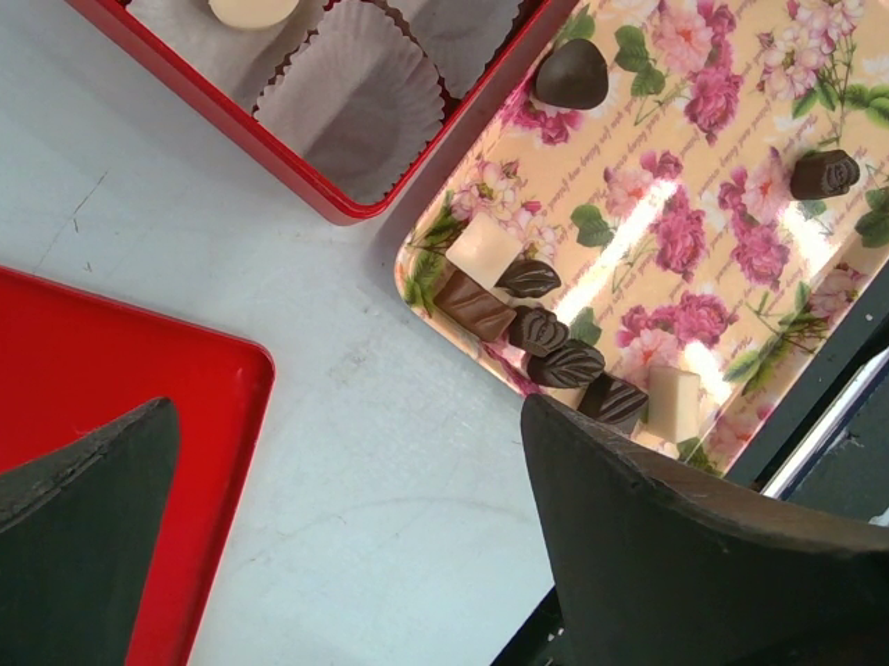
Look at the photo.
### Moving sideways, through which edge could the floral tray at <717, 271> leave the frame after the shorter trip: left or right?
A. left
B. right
B

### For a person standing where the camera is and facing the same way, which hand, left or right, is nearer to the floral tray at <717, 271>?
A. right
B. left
A

